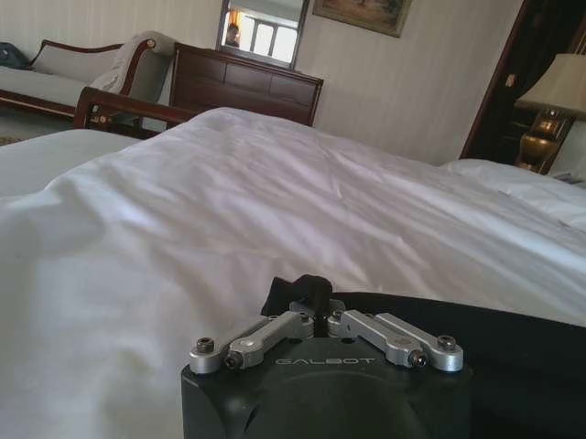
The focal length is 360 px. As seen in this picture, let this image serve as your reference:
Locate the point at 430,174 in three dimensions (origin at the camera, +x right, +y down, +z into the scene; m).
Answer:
(0.442, -0.164, 1.172)

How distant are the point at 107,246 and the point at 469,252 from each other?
0.475 m

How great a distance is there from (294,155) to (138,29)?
296.4cm

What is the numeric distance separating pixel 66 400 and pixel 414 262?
0.367 m

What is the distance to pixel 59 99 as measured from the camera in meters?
2.510

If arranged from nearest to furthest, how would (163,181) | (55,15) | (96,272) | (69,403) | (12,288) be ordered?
(69,403) → (12,288) → (96,272) → (163,181) → (55,15)

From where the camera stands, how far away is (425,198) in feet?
2.564

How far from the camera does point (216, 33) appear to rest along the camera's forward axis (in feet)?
10.045

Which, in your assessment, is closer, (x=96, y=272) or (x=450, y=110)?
(x=96, y=272)

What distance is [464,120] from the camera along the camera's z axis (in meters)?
3.434

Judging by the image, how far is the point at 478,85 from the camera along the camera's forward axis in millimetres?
3325

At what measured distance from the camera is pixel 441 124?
344.0cm

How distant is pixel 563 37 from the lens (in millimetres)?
2889

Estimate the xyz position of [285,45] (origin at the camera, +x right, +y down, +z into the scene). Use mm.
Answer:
(-82, -1546, 3098)

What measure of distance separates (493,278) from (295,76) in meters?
2.639

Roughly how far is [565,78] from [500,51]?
1.412 metres

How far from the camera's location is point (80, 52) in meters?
2.963

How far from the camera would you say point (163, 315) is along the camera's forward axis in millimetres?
237

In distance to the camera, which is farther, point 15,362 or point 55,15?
point 55,15

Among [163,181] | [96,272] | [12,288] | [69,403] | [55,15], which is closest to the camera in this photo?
[69,403]

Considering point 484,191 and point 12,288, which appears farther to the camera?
point 484,191

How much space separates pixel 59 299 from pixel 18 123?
10.497 ft

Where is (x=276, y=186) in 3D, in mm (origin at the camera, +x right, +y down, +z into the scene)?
(-30, -61, 577)
